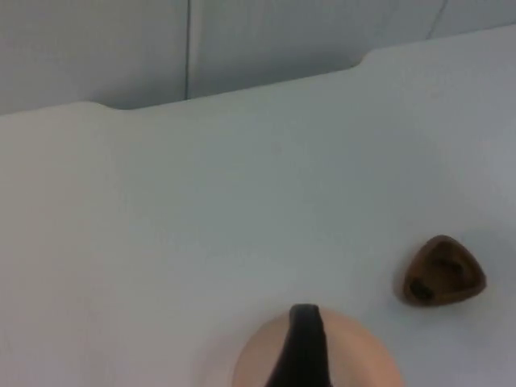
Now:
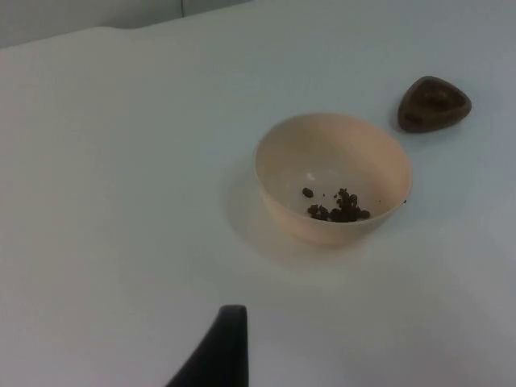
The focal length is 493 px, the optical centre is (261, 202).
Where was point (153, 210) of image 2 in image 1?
out of view
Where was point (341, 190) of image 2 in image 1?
out of view
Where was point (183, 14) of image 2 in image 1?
[186, 96]
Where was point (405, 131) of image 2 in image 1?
[410, 303]
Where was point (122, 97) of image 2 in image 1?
[100, 219]
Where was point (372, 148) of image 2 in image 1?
[367, 361]
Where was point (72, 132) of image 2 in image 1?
[36, 266]
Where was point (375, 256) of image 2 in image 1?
out of view
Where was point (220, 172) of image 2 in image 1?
[195, 345]
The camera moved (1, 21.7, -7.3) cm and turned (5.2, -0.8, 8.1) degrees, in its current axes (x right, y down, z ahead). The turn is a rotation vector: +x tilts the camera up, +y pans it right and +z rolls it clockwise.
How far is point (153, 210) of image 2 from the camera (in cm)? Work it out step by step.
Same point in image 1: out of view, so can't triangulate
Depth ≈ 49.3 cm
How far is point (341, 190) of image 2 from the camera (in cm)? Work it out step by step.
Same point in image 1: out of view, so can't triangulate
Depth ≈ 51.2 cm
